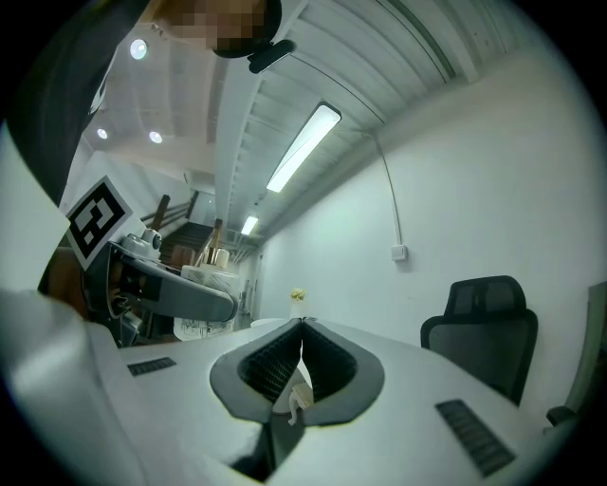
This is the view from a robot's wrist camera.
The 3D distance between pixel (246,194) and pixel (241,163) comes to 71 centimetres.
The distance of pixel (216,235) from pixel (382,218) is about 282 centimetres.
Depth-wise, of pixel (301,165) and pixel (246,194), the nearer is pixel (301,165).
Weighing pixel (264,169) against pixel (248,152) for camera distance, the nearer is pixel (248,152).
